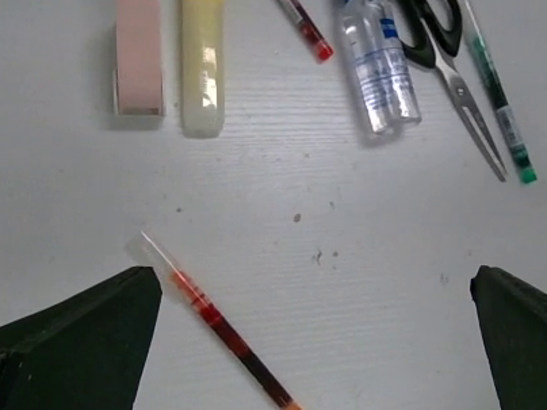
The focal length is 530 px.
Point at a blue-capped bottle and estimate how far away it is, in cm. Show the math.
Position in the image: (374, 46)
Opposite edges: (345, 41), (396, 27)
Span in the image = sqrt((396 - 345)^2 + (41 - 27)^2) = 53 px
Real span ≈ 3.4 cm
Distance = focal length * real span / span in the image = 530 * 3.4 / 53 = 34.0 cm
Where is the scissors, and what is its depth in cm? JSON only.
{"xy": [436, 46], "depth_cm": 37.2}
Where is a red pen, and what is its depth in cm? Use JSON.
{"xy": [289, 2], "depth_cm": 33.7}
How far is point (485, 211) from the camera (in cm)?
37.3
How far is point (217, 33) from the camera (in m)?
0.313
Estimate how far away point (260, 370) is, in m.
0.303
